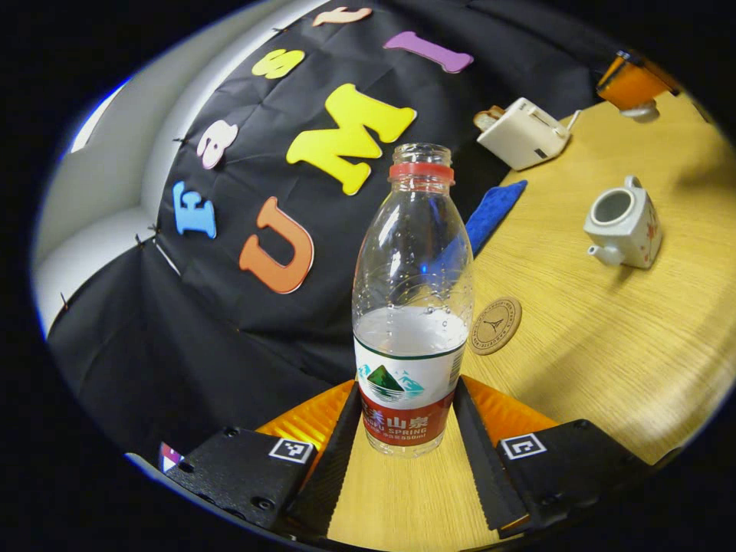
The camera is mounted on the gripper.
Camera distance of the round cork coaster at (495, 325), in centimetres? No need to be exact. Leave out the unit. 27
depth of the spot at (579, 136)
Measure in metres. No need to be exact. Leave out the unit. 0.30
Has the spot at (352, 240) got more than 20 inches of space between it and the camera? Yes.
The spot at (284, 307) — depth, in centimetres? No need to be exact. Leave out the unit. 78
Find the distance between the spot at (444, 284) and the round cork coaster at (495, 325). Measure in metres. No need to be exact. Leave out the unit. 0.23
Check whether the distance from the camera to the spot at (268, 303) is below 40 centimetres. No.
